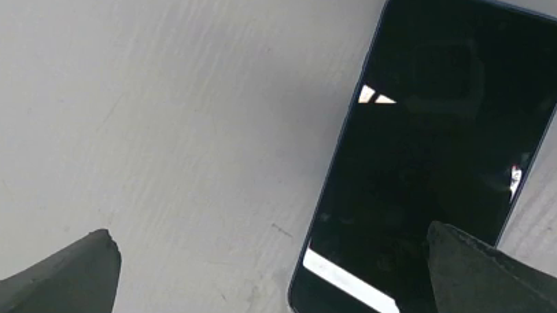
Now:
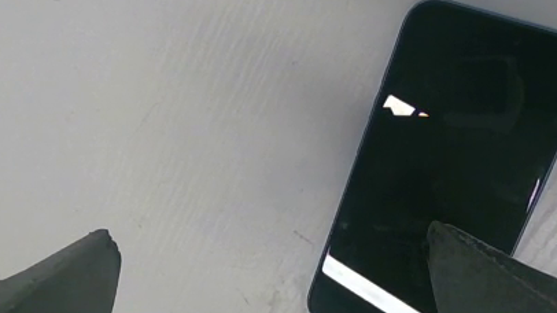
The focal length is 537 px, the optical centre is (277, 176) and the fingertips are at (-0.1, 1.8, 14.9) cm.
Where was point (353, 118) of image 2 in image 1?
[332, 107]
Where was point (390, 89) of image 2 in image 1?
[370, 76]
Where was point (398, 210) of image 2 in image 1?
[380, 201]
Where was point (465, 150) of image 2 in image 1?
[449, 138]
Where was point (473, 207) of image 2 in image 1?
[458, 197]
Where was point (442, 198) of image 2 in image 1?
[427, 189]
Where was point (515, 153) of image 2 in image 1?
[499, 140]
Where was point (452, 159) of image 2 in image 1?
[435, 148]
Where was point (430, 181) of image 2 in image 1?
[413, 171]
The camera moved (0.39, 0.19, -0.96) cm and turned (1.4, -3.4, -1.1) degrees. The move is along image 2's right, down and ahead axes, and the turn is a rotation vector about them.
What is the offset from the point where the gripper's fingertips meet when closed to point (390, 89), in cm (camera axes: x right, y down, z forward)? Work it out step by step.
In image 1: (370, 76)
Lens distortion: small
With the camera's turn undone = (370, 76) rotated by (-1.4, 3.4, 1.1) degrees = (405, 91)
Disparity in x = 405 − 390 = 15 px
Pixels from centre = 405 − 277 = 128 px
Depth = (focal length × move right − pixels from centre × move ahead) / disparity = (537 × 0.39 − 128 × (-0.96)) / 15 = (209.43 − (-122.88)) / 15 = 332.31 / 15 = 22.2 cm
Right of the camera = (x − centre x) × depth / focal length = (390 − 277) × 22.2 / 537 = 4.7 cm
Down from the camera = (y − centre y) × depth / focal length = (89 − 176) × 22.2 / 537 = -3.6 cm
Offset = (right, down, depth) − fingertips = (4.7, -3.6, 22.2) − (-0.1, 1.8, 14.9) = (4.8, -5.4, 7.3) cm
Between the fingers? no
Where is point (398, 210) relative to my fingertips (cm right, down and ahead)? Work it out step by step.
In image 1: (380, 201)
Lens distortion: small
With the camera's turn undone = (380, 201) rotated by (-1.4, 3.4, 1.1) degrees = (413, 217)
Disparity in x = 413 − 398 = 15 px
Pixels from centre = 413 − 277 = 136 px
Depth = (focal length × move right − pixels from centre × move ahead) / disparity = (537 × 0.39 − 136 × (-0.96)) / 15 = (209.43 − (-130.56)) / 15 = 339.99 / 15 = 22.7 cm
Right of the camera = (x − centre x) × depth / focal length = (398 − 277) × 22.7 / 537 = 5.1 cm
Down from the camera = (y − centre y) × depth / focal length = (210 − 176) × 22.7 / 537 = 1.4 cm
Offset = (right, down, depth) − fingertips = (5.1, 1.4, 22.7) − (-0.1, 1.8, 14.9) = (5.2, -0.4, 7.8) cm
Between the fingers? no
